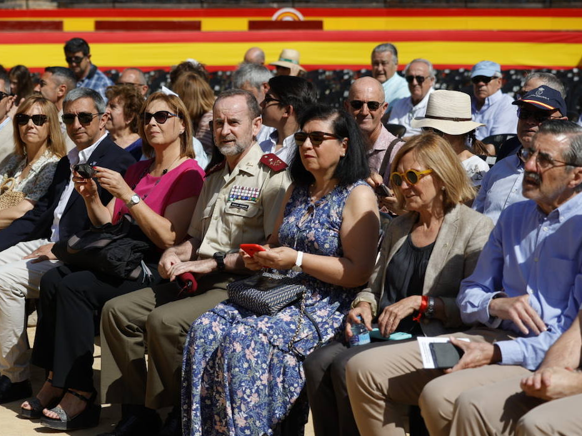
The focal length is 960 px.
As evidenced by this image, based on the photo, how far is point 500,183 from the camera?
13.8 ft

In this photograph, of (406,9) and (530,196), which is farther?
(406,9)

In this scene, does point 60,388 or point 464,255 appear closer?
point 464,255

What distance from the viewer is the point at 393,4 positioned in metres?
17.2

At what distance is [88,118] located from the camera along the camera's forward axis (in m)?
5.11

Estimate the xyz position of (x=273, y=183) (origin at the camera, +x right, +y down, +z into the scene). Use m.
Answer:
(-0.08, -0.15, 4.28)

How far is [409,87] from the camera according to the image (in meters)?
7.91

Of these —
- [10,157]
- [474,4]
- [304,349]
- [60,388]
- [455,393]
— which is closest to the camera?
[455,393]

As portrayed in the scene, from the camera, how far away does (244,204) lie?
4.28 metres

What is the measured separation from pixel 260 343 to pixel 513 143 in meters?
2.07

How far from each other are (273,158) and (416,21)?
37.5 ft

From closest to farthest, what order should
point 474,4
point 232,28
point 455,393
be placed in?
1. point 455,393
2. point 232,28
3. point 474,4

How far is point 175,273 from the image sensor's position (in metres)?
4.26

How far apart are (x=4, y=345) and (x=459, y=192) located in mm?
2514

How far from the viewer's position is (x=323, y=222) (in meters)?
3.91

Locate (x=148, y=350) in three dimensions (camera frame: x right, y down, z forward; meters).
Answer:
(-0.60, 0.56, 4.06)

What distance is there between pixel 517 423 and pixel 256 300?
1289 mm

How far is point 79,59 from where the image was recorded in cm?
850

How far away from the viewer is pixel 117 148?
520cm

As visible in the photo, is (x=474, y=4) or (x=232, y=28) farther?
(x=474, y=4)

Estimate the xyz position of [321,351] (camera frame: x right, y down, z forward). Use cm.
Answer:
(11, 50, 361)

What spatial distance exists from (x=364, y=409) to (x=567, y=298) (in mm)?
777

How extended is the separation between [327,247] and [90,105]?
74.6 inches
